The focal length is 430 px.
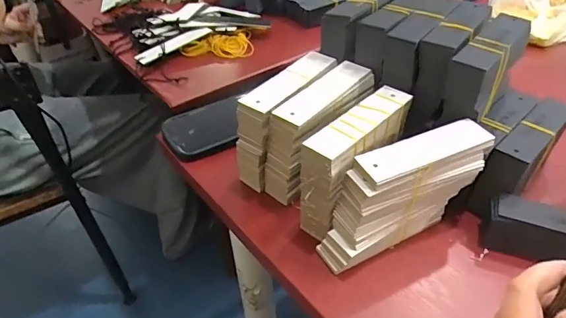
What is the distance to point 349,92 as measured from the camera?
423mm

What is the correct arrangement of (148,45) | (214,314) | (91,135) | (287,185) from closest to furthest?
(287,185) → (148,45) → (91,135) → (214,314)

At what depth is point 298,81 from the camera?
431mm

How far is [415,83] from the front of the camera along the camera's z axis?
42.5 centimetres

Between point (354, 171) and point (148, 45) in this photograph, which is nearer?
point (354, 171)

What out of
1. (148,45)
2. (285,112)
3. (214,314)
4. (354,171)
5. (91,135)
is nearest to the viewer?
(354,171)

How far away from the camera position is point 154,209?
4.008 ft

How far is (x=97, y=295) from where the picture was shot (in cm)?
122.5

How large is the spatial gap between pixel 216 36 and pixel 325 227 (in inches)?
17.28

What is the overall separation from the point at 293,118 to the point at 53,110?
716mm

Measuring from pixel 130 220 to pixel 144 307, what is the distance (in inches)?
10.33

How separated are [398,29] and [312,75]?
97 millimetres

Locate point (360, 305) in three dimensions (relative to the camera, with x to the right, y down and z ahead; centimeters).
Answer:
(6.5, 12.3, 36.0)

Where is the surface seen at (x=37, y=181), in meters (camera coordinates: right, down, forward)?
(-0.511, 0.046, 0.888)

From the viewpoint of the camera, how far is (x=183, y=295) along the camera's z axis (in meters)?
1.245

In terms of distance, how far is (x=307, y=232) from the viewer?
16.31 inches

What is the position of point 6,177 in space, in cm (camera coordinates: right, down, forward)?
(-55.6, 3.8, 85.7)

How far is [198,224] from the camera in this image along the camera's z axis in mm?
1277

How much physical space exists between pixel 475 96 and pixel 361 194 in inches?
5.62

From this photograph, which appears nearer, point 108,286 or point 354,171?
point 354,171

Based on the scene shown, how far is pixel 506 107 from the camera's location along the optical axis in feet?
1.491

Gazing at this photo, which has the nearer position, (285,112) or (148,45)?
(285,112)

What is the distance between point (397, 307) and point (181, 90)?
41.4 centimetres
